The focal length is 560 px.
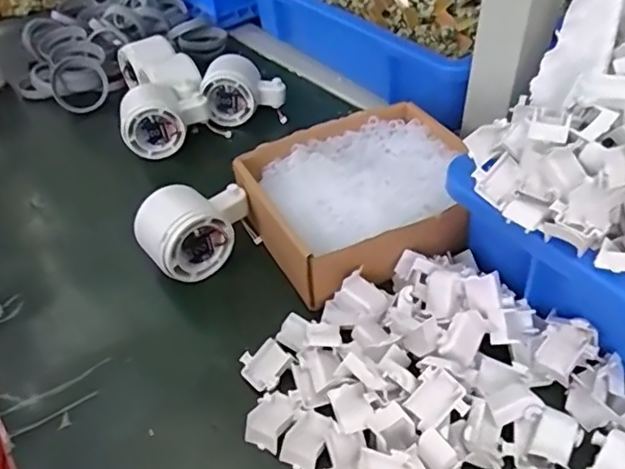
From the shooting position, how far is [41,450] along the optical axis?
0.312 meters

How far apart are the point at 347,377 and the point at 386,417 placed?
1.63 inches

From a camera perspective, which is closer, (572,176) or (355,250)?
(572,176)

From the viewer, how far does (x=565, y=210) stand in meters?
0.303

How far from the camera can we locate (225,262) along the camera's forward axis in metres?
0.422

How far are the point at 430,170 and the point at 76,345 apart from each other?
0.284m

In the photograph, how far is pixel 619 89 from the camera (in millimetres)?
331

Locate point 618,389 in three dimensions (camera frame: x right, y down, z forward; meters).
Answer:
(0.167, 0.085, 0.313)

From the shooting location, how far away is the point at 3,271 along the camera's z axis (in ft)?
1.377

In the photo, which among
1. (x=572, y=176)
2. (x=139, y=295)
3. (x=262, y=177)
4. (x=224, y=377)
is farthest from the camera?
(x=262, y=177)

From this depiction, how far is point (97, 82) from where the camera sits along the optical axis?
61.8 centimetres

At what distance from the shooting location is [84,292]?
1.339ft

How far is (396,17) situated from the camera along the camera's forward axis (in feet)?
2.234

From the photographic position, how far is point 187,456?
1.036ft

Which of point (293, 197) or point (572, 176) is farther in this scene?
point (293, 197)

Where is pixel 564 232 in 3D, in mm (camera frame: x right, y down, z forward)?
(133, -1, 301)

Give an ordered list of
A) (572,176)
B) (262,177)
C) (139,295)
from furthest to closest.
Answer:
(262,177) > (139,295) > (572,176)

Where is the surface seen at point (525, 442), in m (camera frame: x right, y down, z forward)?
(0.114, 0.112, 0.306)

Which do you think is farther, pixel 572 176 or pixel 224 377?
pixel 224 377

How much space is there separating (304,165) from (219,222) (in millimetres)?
88

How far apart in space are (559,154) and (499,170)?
35 mm

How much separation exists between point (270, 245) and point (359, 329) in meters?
0.113

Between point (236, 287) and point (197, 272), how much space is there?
0.031m
